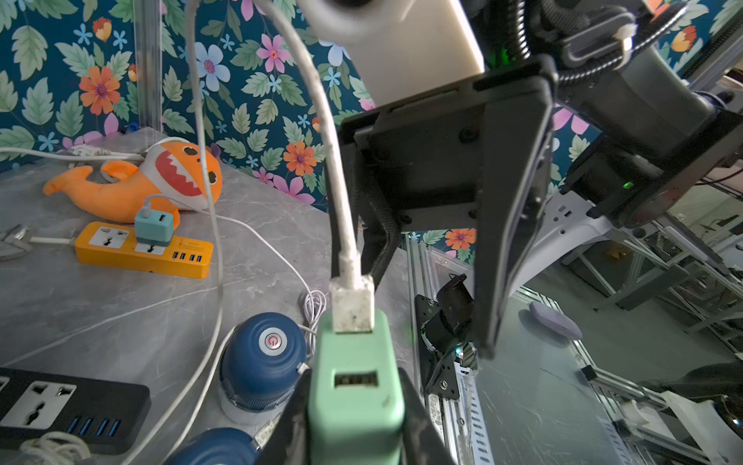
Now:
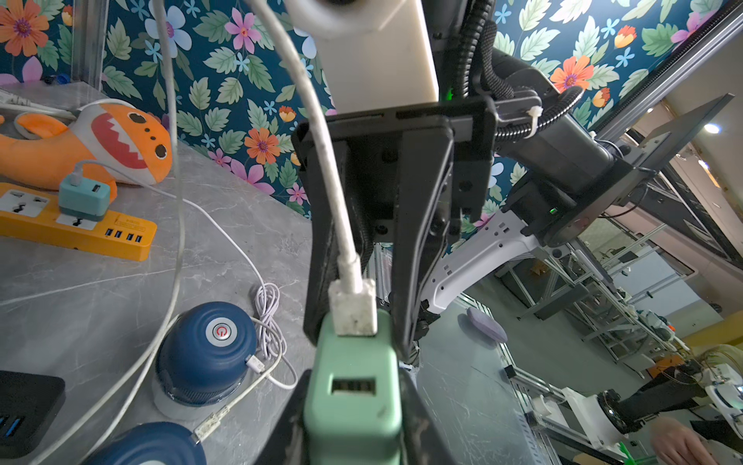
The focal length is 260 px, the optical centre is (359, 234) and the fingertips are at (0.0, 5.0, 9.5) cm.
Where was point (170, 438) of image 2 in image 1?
[233, 443]
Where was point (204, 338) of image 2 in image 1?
[258, 347]
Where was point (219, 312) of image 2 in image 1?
[270, 322]
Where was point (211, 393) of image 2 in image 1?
[268, 399]
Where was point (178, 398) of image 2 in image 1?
[240, 404]
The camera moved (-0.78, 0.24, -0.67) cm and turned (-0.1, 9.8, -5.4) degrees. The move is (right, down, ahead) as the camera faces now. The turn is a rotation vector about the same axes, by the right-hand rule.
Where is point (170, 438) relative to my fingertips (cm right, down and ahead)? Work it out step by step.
Same point in image 1: (233, 443)
Lens distortion: small, but non-square pixels can throw off triangulation
Depth: about 19.5 cm
Right of the camera: about -14.2 cm
Down from the camera: about 14.4 cm
Offset = (right, down, depth) - fingertips = (-14.2, 14.4, 19.5) - (0.0, 5.0, 9.5) = (-14.2, 9.4, 10.0) cm
Between the fingers? no
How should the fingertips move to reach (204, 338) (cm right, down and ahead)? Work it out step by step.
Same point in image 1: (258, 347)
Lens distortion: small
With the camera's turn undone = (258, 347) rotated by (0.1, -9.8, 5.4) degrees = (191, 344)
Shift in x = 191 - 204 = -13 px
Pixels from centre = 191 - 359 = -168 px
Depth = (focal length * move right - pixels from centre * move ahead) / shift = (260 * (-0.78) - (-168) * (-0.67)) / (-13) = (-202.8 - 112.56) / (-13) = -315.36 / (-13) = 24.3 cm
Right of the camera: about -14.4 cm
Down from the camera: about 9.1 cm
Offset = (right, down, depth) - fingertips = (-14.4, 9.1, 24.3) - (0.0, 5.0, 9.5) = (-14.4, 4.1, 14.8) cm
Between the fingers? no
